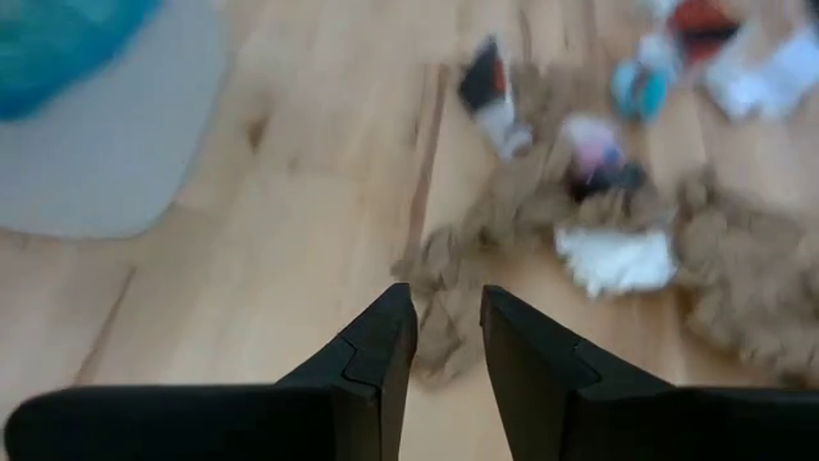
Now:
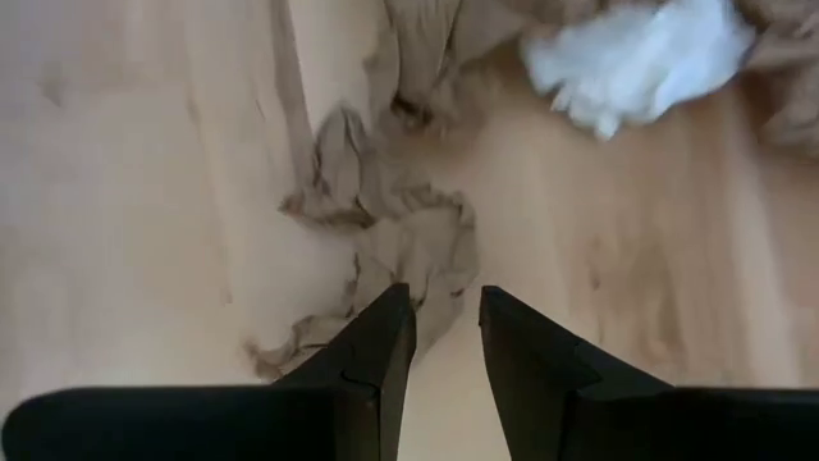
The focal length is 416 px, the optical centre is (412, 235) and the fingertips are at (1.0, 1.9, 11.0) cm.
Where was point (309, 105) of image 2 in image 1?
[425, 222]
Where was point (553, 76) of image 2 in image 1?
[568, 246]
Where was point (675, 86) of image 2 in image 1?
[633, 277]
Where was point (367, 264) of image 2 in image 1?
[436, 311]
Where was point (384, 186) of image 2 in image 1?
[460, 273]
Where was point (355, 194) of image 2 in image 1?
[441, 271]
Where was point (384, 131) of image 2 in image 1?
[467, 248]
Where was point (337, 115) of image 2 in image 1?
[446, 228]
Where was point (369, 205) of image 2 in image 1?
[447, 281]
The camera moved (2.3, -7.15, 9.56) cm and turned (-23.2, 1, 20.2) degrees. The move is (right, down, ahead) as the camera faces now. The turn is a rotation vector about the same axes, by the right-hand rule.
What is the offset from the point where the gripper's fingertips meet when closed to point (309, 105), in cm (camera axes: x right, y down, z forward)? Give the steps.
In image 1: (425, 222)
Lens distortion: small
With the camera's turn undone = (425, 222) rotated by (23.2, -1, -20.2) degrees = (381, 42)
Disparity in x = 381 - 309 = 72 px
Pixels from centre = 381 - 412 = -31 px
Depth = (focal length × move right - pixels from centre × move ahead) / disparity = (416 × 2.3 - (-31) × 9.56) / 72 = (956.8 - (-296.36)) / 72 = 1253.16 / 72 = 17.4 cm
Right of the camera = (x - centre x) × depth / focal length = (309 - 412) × 17.4 / 416 = -4.3 cm
Down from the camera = (y - centre y) × depth / focal length = (105 - 235) × 17.4 / 416 = -5.4 cm
From the fingertips = (right, down, depth) - fingertips = (-4.3, -5.4, 17.4) - (1.0, 1.9, 11.0) = (-5.3, -7.3, 6.4) cm
Between the fingers? no
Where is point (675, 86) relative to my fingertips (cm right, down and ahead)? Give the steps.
In image 1: (633, 277)
Lens distortion: small
With the camera's turn undone = (633, 277) rotated by (23.2, -1, -20.2) degrees = (611, 22)
Disparity in x = 611 - 675 = -64 px
Pixels from centre = 611 - 412 = 199 px
Depth = (focal length × move right - pixels from centre × move ahead) / disparity = (416 × 2.3 - 199 × 9.56) / (-64) = (956.8 - 1902.44) / (-64) = -945.64 / (-64) = 14.8 cm
Right of the camera = (x - centre x) × depth / focal length = (675 - 412) × 14.8 / 416 = 9.4 cm
Down from the camera = (y - centre y) × depth / focal length = (86 - 235) × 14.8 / 416 = -5.3 cm
From the fingertips = (right, down, depth) - fingertips = (9.4, -5.3, 14.8) - (1.0, 1.9, 11.0) = (8.4, -7.2, 3.8) cm
Between the fingers? no
